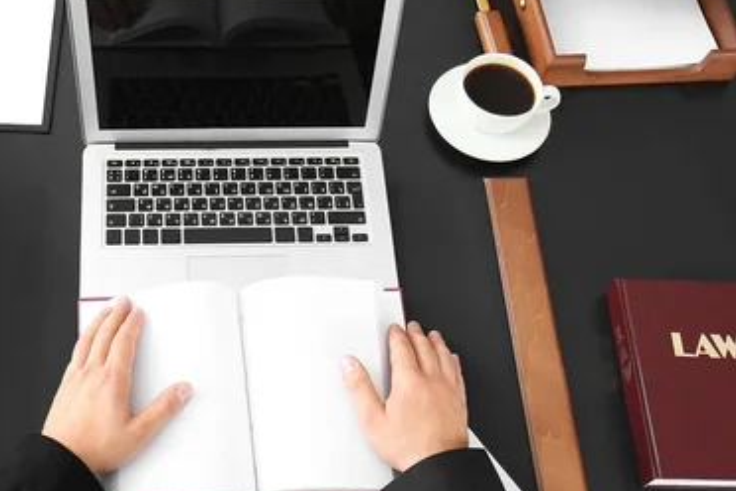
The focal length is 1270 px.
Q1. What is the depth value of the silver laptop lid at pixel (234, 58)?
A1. Approximately 127.2 cm

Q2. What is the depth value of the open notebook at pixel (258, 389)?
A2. Approximately 123.5 cm

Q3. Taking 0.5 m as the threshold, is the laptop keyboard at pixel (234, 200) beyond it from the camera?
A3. Yes

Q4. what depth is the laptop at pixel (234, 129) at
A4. Approximately 135.1 cm

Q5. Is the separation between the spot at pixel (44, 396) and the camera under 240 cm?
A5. Yes

